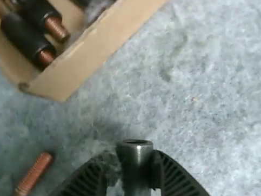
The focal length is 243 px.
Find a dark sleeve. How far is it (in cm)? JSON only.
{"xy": [134, 192], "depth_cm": 11.3}
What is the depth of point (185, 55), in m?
0.163
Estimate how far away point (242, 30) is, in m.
0.161
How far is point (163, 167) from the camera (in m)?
0.109
